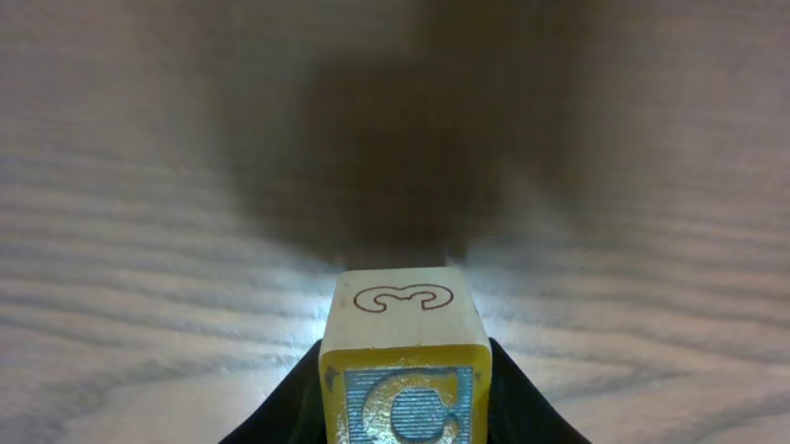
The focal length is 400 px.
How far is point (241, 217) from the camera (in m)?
0.115
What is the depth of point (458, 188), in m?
0.113
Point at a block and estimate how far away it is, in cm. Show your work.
Position in the image: (404, 361)
Opposite edges: (320, 355), (490, 355)
Size in pixels = 490 - 320 = 170 px
Actual size: about 3.0 cm
Distance from the camera = focal length * actual size / size in pixels = 400 * 3.0 / 170 = 7.1 cm
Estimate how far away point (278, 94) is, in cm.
10.6
